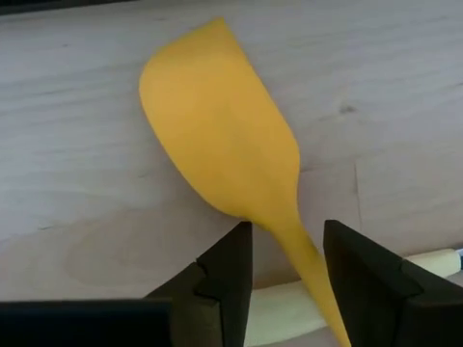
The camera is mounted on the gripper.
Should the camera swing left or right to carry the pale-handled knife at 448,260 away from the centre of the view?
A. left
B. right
A.
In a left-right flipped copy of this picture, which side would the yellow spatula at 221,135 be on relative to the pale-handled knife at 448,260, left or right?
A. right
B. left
A.
